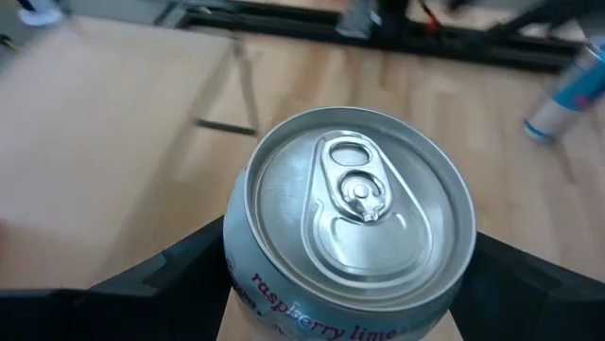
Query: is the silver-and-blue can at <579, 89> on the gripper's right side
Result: yes
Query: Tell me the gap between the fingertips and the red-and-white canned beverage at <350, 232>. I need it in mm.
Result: about 35 mm
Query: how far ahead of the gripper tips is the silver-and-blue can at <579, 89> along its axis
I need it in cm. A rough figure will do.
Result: about 27 cm
